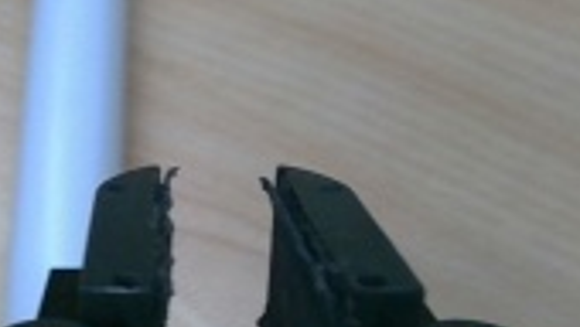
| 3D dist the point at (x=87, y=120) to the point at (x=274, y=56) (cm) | 5.7 |
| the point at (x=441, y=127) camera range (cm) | 19.4 |
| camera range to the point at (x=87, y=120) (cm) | 17.0 |
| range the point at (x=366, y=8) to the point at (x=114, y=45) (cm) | 7.2 |
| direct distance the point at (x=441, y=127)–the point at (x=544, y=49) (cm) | 3.8 |
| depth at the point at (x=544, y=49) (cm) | 20.8 |
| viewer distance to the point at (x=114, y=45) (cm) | 18.4 |
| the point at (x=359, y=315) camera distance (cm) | 7.6 |
